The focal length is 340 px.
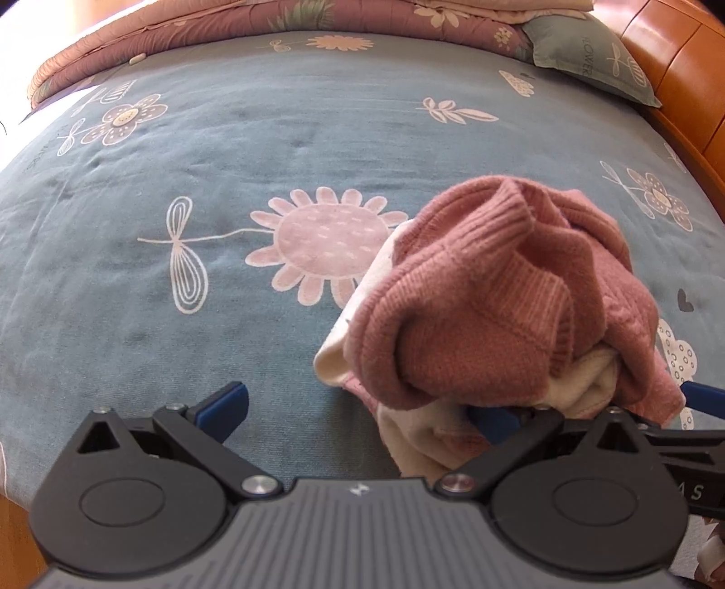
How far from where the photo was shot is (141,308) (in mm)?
238

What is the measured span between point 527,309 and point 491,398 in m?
0.03

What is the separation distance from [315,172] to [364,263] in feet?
0.42

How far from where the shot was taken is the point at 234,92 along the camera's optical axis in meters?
0.43

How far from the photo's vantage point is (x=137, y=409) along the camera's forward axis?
0.20 meters

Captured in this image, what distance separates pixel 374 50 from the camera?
22.21 inches

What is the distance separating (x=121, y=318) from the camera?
233 mm

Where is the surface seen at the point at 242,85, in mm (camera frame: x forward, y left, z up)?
(442, 190, 359)

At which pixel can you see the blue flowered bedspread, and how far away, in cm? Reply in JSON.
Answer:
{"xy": [271, 150], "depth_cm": 34.7}

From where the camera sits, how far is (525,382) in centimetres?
9.3

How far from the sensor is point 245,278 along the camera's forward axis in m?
0.26

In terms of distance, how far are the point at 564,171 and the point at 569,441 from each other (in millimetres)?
427

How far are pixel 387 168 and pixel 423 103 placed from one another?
0.19m

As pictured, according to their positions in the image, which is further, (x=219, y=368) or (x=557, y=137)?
(x=557, y=137)

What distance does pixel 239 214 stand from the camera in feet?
0.96

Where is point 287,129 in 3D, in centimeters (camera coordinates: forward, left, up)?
(37.2, 8.9, 21.8)

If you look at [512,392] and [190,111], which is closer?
[512,392]

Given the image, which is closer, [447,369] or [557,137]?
[447,369]

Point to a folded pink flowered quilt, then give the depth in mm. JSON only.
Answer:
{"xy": [271, 22], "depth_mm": 618}
